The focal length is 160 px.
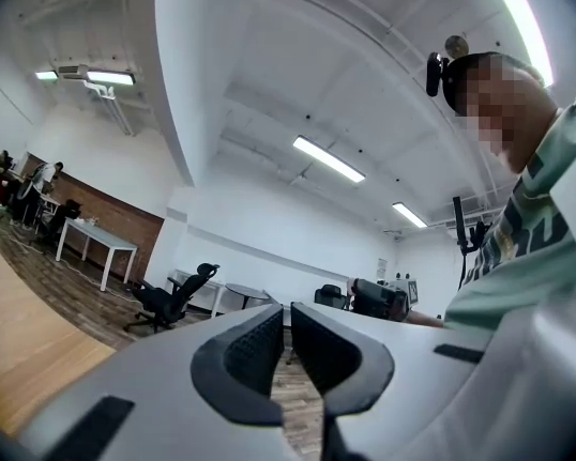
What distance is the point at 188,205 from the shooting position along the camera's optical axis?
249.3 centimetres

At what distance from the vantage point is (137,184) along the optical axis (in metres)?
2.31

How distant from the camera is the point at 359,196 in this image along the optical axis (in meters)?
3.62

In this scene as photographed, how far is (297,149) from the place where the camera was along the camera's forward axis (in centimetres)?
274.7

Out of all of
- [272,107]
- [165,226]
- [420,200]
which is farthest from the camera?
[420,200]

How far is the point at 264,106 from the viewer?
2002 millimetres

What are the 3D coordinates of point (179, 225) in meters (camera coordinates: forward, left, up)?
(2.524, 1.928, 0.079)

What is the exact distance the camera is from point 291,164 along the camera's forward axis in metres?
3.07

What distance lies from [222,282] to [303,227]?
1974mm

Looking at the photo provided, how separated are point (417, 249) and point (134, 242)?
22.514 feet

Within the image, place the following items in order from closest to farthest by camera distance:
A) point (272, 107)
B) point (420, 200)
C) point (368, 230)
point (272, 107)
point (420, 200)
point (368, 230)

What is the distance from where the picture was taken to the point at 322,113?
2051 mm

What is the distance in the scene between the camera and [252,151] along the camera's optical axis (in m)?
2.80

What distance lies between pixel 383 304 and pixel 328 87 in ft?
8.09

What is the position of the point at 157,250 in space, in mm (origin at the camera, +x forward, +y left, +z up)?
(2336, 2259, -380)

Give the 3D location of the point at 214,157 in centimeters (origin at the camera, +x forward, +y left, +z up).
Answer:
(288.3, 148.1, 146.6)

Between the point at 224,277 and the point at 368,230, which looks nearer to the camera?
the point at 224,277

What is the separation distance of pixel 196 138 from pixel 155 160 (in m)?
1.58

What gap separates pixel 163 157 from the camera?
2526 mm

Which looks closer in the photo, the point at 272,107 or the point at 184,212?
the point at 272,107

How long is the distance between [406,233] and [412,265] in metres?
0.98

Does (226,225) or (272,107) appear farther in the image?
(226,225)

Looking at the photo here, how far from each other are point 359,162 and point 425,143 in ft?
3.87
